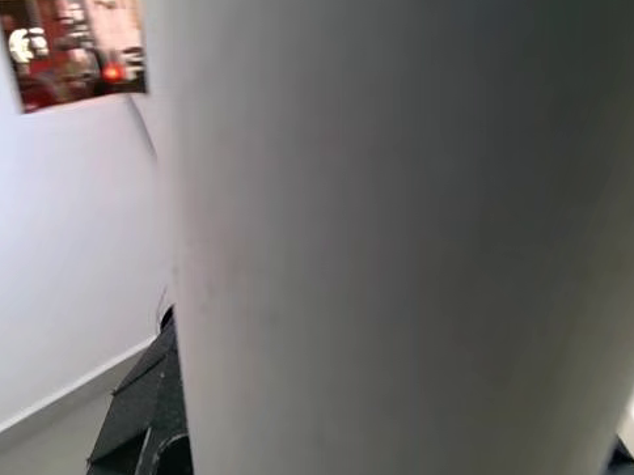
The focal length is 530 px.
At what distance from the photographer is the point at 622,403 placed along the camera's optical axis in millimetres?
61

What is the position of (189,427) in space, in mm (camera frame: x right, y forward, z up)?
(-16, 64, -23)

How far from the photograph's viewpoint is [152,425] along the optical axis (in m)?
0.065

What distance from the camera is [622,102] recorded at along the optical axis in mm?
43

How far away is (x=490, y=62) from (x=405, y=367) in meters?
0.028

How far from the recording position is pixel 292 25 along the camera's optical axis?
4.1cm

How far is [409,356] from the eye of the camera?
0.050 m

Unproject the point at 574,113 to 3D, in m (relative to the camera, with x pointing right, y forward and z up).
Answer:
(0.021, 0.043, 0.010)

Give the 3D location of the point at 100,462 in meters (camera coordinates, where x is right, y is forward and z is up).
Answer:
(-0.026, 0.063, -0.027)

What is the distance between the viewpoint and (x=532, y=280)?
0.048 m

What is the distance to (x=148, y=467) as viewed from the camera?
2.45 inches

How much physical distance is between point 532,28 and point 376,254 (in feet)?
0.072

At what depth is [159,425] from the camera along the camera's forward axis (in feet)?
0.214

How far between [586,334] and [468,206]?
1.9cm

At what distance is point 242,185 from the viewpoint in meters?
0.048
